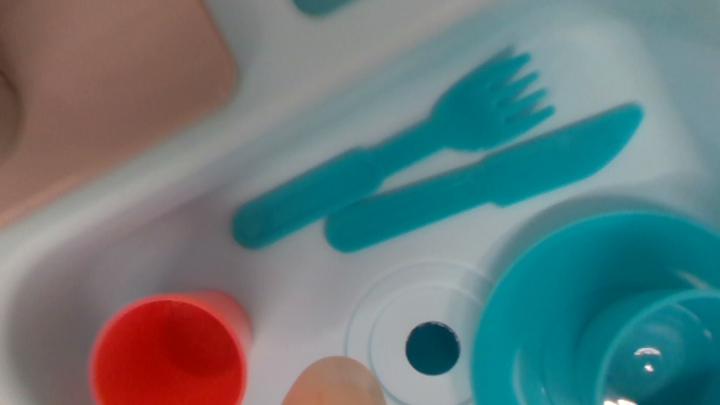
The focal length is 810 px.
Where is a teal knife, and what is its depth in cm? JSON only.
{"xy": [565, 155], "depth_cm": 25.7}
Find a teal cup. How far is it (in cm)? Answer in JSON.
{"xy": [659, 358], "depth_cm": 25.5}
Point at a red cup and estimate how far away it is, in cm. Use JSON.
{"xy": [168, 358], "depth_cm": 26.0}
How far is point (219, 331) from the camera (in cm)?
25.9
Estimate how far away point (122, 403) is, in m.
0.22
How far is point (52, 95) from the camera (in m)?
0.18
